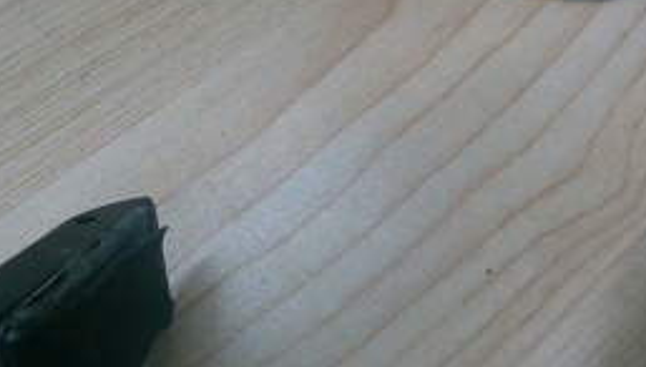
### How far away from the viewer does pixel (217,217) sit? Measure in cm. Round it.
11

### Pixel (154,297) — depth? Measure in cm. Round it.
8

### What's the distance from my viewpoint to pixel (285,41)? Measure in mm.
122

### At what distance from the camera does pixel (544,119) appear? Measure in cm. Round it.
11

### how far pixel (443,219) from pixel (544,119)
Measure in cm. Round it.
3

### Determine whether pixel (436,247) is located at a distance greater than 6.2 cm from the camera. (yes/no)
yes

